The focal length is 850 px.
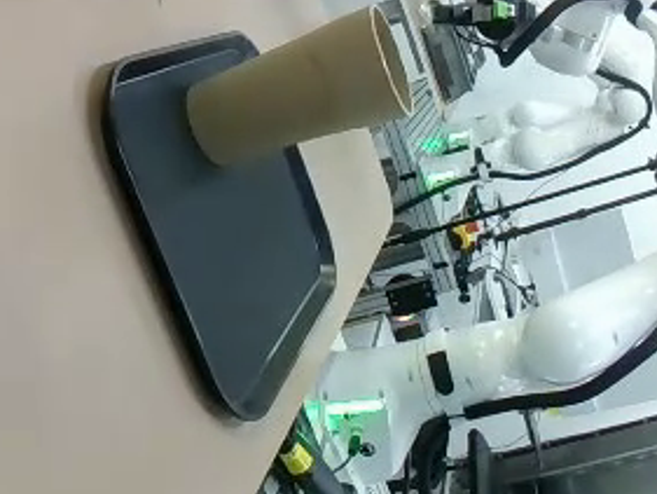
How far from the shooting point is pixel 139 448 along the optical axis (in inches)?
18.05

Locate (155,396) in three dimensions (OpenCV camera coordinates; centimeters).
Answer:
(-10.3, 8.9, 49.3)

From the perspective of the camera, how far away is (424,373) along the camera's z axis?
1.023m

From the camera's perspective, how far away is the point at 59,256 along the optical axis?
441 millimetres

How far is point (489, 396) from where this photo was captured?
3.436 ft

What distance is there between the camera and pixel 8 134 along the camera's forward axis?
427 mm

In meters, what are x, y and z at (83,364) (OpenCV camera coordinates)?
(-0.129, 0.061, 0.432)

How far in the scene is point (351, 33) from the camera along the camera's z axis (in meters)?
0.572

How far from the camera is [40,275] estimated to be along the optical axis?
420mm

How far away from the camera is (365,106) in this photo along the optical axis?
57.7 centimetres

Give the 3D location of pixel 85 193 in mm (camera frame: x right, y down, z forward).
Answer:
(-143, -33, 488)

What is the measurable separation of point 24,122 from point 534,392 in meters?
0.769

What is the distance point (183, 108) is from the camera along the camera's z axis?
665mm

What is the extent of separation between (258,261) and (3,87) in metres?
0.342

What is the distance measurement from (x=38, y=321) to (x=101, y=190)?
12.8 cm
